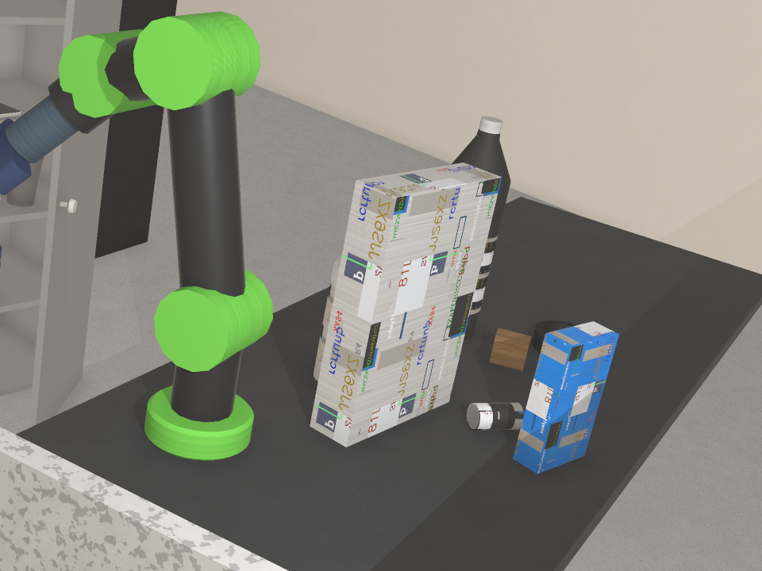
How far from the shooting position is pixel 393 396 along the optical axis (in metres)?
1.341

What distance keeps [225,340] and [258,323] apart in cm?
6.3

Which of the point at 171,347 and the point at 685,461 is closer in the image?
the point at 171,347

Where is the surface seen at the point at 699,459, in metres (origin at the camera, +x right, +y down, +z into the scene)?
(0.794, 0.434, 2.900)

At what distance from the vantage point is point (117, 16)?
2362mm

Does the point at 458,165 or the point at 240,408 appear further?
the point at 458,165

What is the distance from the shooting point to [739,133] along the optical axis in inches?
168.47

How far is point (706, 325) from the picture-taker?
6.232ft

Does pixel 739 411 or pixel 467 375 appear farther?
pixel 739 411

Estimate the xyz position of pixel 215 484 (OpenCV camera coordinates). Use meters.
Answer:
(-0.168, 0.202, 1.181)

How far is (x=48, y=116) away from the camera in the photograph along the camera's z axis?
1272 mm

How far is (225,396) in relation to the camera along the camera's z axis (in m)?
1.224

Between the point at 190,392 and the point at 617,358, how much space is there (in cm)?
72.7

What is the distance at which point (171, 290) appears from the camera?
3261 mm

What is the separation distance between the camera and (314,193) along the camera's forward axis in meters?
4.375

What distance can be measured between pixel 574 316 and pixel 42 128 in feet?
2.944

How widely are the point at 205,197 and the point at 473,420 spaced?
1.478ft
